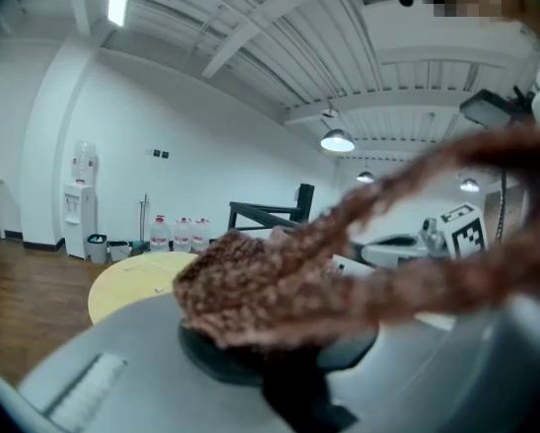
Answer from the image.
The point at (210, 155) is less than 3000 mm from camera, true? Yes.
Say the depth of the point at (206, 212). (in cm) I'd estimate 199 cm.
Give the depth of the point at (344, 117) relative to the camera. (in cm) Roughly 204 cm.
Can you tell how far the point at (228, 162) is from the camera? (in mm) 1986 mm or so.
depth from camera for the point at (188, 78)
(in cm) Depth: 126 cm.
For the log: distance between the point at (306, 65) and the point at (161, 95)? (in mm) Approximately 1747 mm.
